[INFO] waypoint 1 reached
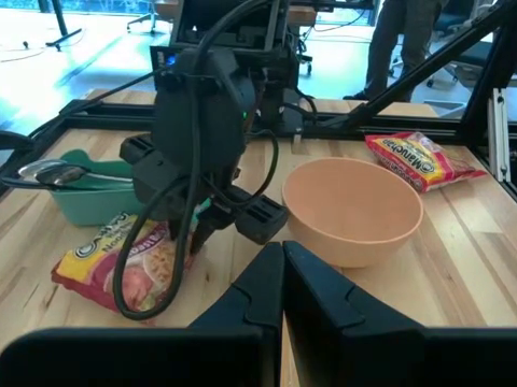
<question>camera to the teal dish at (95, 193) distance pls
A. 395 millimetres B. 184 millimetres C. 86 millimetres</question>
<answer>A</answer>
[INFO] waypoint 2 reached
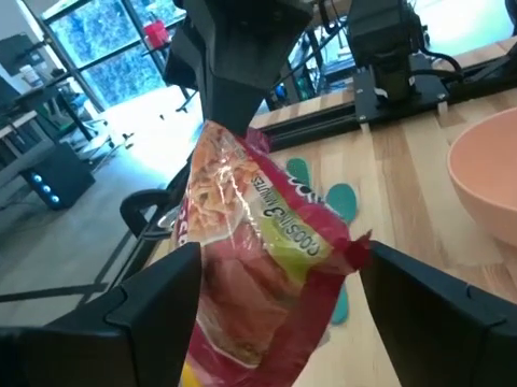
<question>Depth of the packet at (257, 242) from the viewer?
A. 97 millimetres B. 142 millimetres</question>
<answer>A</answer>
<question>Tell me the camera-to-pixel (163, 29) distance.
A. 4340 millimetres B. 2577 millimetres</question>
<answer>A</answer>
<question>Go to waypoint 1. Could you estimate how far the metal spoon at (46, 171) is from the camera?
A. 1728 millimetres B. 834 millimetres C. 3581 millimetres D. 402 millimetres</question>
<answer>D</answer>
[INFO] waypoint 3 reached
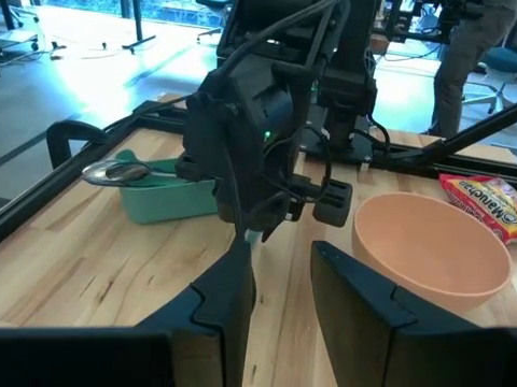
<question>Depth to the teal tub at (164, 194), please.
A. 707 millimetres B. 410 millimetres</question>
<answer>B</answer>
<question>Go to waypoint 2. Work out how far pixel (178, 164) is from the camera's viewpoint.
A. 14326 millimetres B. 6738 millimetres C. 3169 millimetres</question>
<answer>C</answer>
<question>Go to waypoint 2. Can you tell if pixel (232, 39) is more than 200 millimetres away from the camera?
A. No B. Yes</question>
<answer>A</answer>
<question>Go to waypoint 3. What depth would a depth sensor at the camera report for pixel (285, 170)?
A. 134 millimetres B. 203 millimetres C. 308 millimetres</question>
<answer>C</answer>
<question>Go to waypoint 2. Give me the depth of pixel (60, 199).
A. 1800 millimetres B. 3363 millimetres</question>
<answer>B</answer>
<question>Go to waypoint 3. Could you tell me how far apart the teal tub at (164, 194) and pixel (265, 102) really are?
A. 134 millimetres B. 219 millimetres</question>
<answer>B</answer>
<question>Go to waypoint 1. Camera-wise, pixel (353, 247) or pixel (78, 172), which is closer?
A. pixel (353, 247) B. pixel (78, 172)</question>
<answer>A</answer>
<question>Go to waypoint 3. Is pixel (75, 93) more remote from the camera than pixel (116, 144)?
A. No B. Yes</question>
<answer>B</answer>
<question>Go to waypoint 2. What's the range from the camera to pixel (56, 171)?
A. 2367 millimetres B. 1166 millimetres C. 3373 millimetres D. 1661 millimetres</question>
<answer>C</answer>
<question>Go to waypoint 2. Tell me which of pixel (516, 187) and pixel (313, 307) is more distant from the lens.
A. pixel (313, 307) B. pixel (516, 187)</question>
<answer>B</answer>
